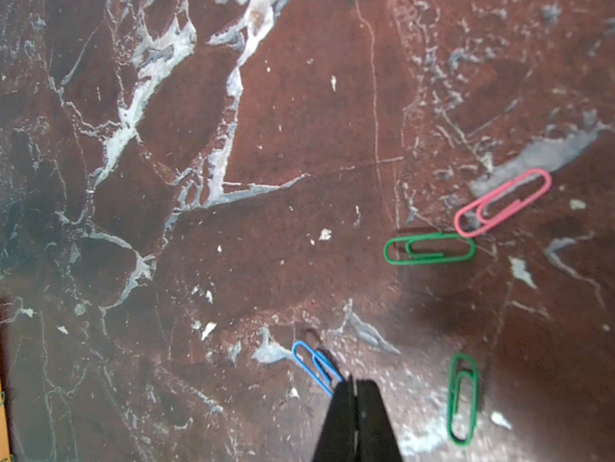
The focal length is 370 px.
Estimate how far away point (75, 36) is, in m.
0.226
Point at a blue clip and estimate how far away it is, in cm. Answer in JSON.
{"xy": [324, 366], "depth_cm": 13.6}
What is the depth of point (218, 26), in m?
0.163
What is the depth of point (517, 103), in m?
0.102
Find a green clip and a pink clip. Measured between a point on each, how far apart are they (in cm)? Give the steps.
Green clip: at (469, 370), depth ≈ 10.9 cm
Pink clip: at (480, 204), depth ≈ 10.7 cm
Gap in the image plane ≈ 4.6 cm
Depth gap = 10.9 - 10.7 = 0.2 cm
Total distance = sqrt(gap in the image plane^2 + depth gap^2) = sqrt(4.6^2 + 0.2^2) = 4.6 cm
